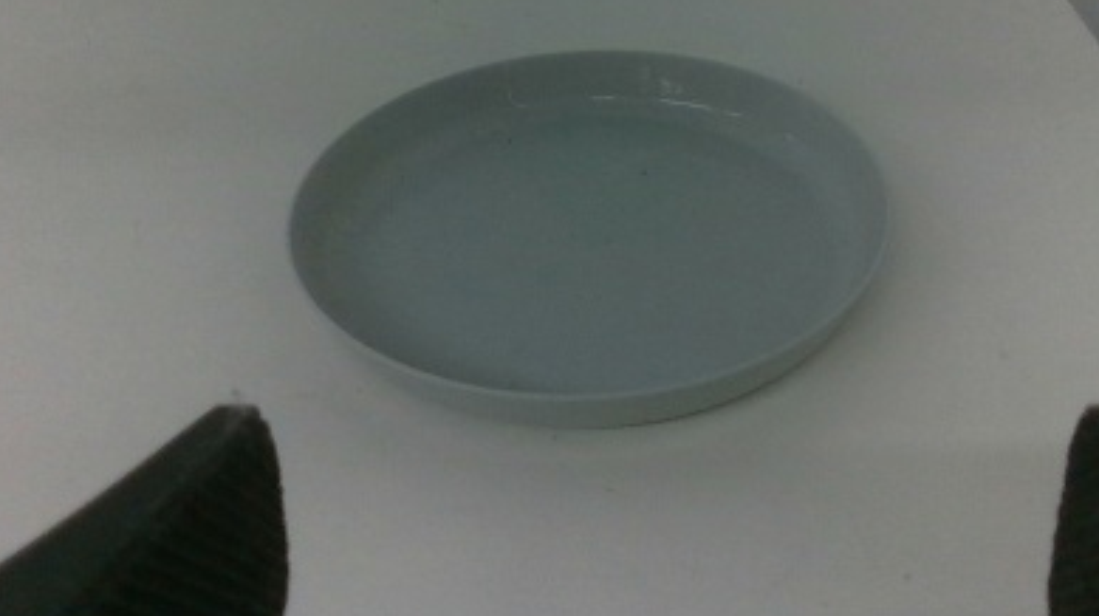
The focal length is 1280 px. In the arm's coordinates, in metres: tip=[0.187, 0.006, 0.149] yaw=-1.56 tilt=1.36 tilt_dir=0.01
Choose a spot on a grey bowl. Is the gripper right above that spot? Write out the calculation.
Grey bowl: pixel (589, 230)
Spot straight below the gripper: below the image
Offset right in the image ≈ -0.014 m
Offset up in the image ≈ 0.249 m
Image right, in the arm's axes = (cos(yaw), sin(yaw)) = (cos(-1.56), sin(-1.56)) = (0.011, -1.000)
Image up, in the arm's axes = (-sin(yaw), cos(yaw)) = (1.000, 0.011)
Move = offset right × image right + offset up × image up = -0.014 × (0.011, -1.000) + 0.249 × (1.000, 0.011) = (0.249, 0.017) m
New position = tip + move = (0.187, 0.006) + (0.249, 0.017) = (0.436, 0.023) m
Length of the move = √(0.249² + 0.017²) = 0.250 m
Lined up (within 0.02 m)? 0.250 ≥ 0.02, so no
